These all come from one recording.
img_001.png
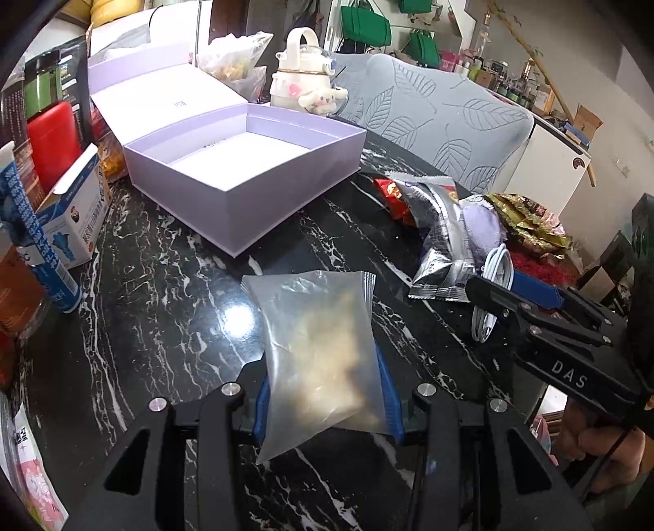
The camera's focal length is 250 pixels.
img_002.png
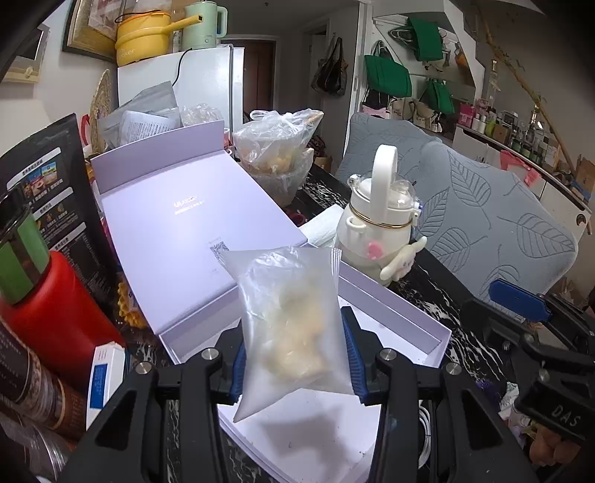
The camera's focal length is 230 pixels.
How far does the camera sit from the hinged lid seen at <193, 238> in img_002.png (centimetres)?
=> Looking through the camera, the hinged lid seen at <193, 238> in img_002.png is about 24.8 centimetres away.
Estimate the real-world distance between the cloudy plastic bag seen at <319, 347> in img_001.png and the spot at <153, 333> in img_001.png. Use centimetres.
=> The cloudy plastic bag seen at <319, 347> in img_001.png and the spot at <153, 333> in img_001.png sit about 11.8 centimetres from each other.
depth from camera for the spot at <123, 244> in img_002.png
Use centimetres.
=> The camera sees the spot at <123, 244> in img_002.png at a depth of 20.9 centimetres.
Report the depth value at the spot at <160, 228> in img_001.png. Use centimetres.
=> The spot at <160, 228> in img_001.png sits 19.7 centimetres from the camera.
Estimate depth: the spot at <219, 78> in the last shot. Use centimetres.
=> Along the camera's viewing axis, the spot at <219, 78> in the last shot is 65.2 centimetres out.
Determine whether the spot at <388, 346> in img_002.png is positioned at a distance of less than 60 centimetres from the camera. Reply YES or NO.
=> YES
